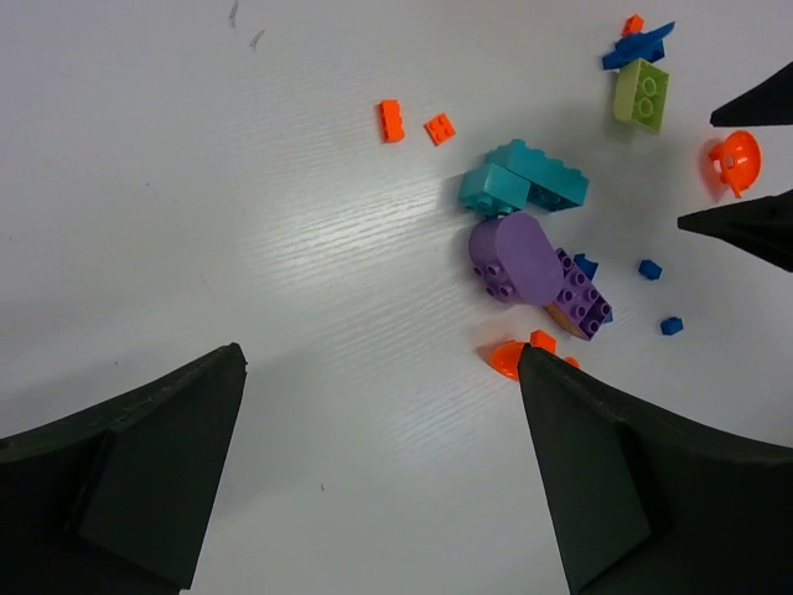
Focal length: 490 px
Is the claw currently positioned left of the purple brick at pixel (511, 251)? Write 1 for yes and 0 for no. 1
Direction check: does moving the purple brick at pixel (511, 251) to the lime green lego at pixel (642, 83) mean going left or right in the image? Right
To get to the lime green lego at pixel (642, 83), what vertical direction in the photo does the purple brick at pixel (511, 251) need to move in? Up
